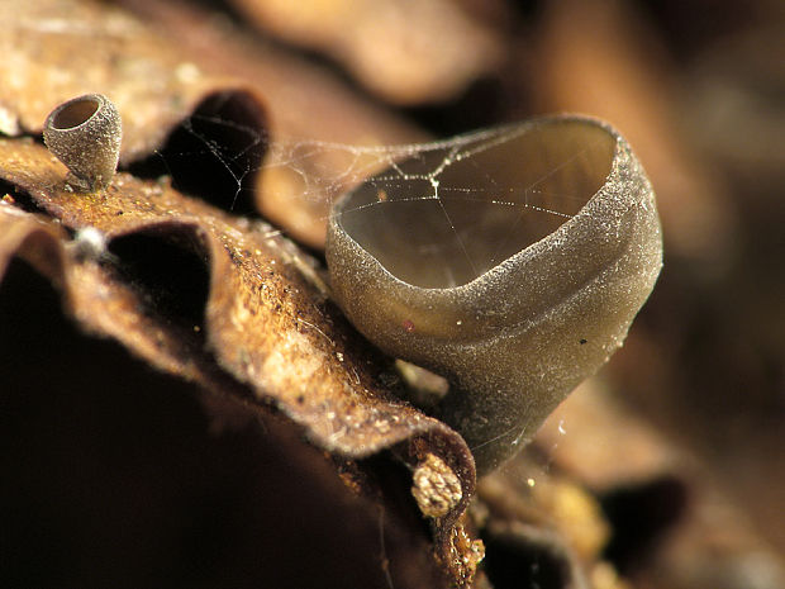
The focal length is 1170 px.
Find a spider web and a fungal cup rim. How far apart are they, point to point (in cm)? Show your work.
Spider web: at (404, 185), depth ≈ 2.9 cm
Fungal cup rim: at (521, 253), depth ≈ 2.4 cm
Gap across the image ≈ 0.3 cm
Depth gap = 2.9 − 2.4 = 0.5 cm
Total distance = √(gap across the image² + depth gap²) = √(0.3² + 0.5²) = 0.6 cm
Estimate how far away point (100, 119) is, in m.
0.025
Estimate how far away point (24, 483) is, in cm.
2.6
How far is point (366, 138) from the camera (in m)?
0.038
